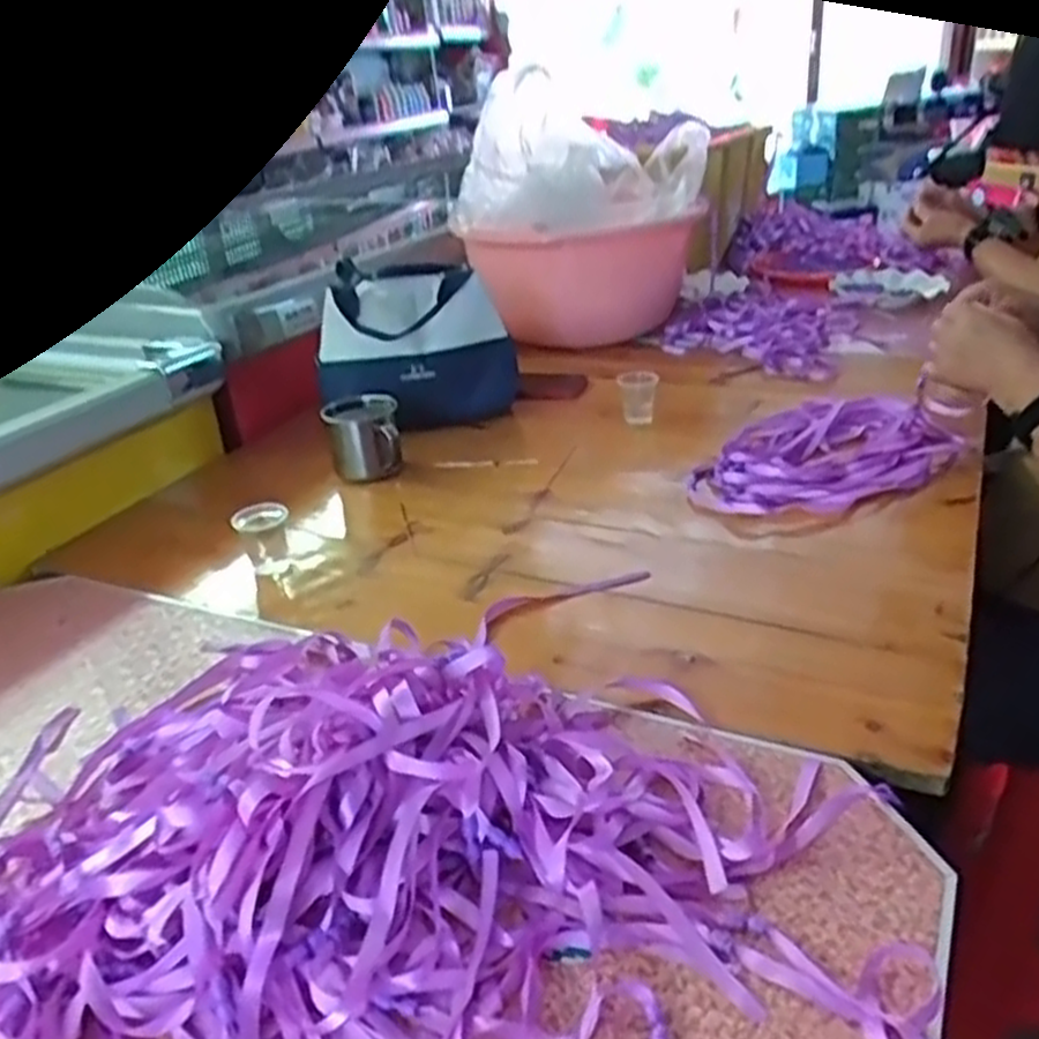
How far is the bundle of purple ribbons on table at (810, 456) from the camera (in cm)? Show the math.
Edge pixels: (696, 469), (964, 451)
Physical span ≈ 29.8 cm
Apparent span = √((964 - 696)² + (469 - 451)²) = 269 px
Focal length ≈ 900 px
Depth = focal length · physical span / apparent span = 900 · 29.8 / 269 = 99.7 cm
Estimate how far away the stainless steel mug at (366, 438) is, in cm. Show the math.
Edge pixels: (361, 394), (361, 483)
Physical span ≈ 10.3 cm
Apparent span = 483 - 394 = 89 px
Depth = focal length · physical span / apparent span = 900 · 10.3 / 89 = 104.2 cm
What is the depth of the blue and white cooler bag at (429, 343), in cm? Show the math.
Edge pixels: (317, 358), (517, 358)
Physical span ≈ 26.7 cm
Apparent span = 517 - 317 = 200 px
Depth = focal length · physical span / apparent span = 900 · 26.7 / 200 = 120.2 cm
